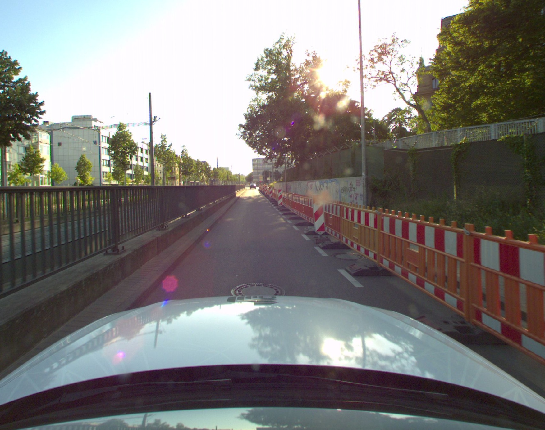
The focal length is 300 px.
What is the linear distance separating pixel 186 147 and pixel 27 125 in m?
30.0

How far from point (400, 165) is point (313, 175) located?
1797cm

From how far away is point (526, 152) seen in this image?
722 cm

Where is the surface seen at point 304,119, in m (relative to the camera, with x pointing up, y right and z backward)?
(9.99, 3.18, -31.43)

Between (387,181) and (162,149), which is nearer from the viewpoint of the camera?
(387,181)

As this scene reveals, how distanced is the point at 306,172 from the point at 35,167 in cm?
2908

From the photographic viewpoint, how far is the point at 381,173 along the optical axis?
15.1 metres

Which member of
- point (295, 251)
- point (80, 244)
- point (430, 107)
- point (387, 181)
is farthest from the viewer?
point (430, 107)

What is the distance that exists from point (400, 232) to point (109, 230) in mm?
4317

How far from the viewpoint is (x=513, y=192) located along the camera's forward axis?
776cm

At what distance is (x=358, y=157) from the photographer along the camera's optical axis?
1812cm

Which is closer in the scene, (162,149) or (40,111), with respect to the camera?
(40,111)

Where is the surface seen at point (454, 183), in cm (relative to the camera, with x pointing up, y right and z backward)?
(99, 557, -984)

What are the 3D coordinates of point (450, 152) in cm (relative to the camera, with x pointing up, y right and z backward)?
(199, 555, -991)

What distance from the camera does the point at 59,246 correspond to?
3.13 m

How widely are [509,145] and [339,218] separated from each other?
14.2ft

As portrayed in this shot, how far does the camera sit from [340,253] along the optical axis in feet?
22.9

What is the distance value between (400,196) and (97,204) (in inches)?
462

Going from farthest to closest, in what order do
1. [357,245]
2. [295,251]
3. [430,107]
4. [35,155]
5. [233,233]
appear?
[35,155]
[430,107]
[233,233]
[295,251]
[357,245]

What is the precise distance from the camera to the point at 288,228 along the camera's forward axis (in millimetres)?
10899

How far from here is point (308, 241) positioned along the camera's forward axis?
8374mm

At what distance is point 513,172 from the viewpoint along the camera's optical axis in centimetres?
769

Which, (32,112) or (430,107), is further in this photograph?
(430,107)
